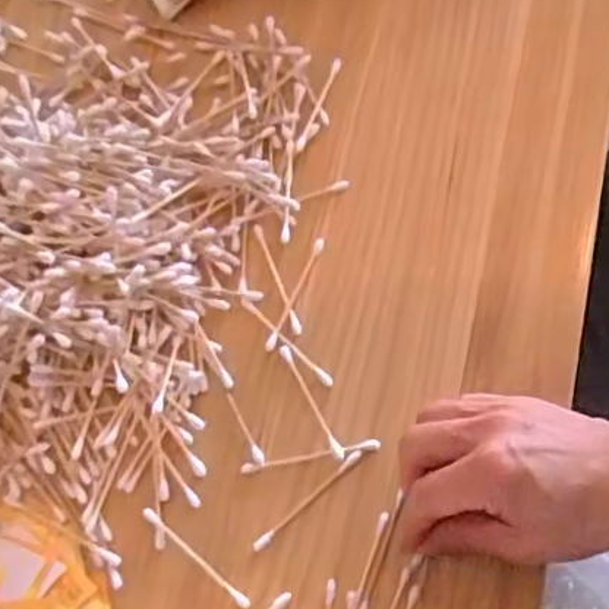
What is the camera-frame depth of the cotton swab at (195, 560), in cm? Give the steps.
Opposite edges: (142, 513), (246, 608)
Actual size parallel to the image plane ~ 7.4 cm
Size in the image = sqrt((246 - 142)**2 + (608 - 513)**2) = 141 px
Focal length ~ 830 px
Depth = focal length * actual size / size in the image = 830 * 7.4 / 141 = 43.6 cm
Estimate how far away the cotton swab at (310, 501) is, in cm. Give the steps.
Opposite edges: (254, 553), (366, 446)
Actual size parallel to the image plane ~ 8.2 cm
Size in the image = sqrt((366 - 254)**2 + (553 - 446)**2) = 155 px
Depth = focal length * actual size / size in the image = 830 * 8.2 / 155 = 43.9 cm
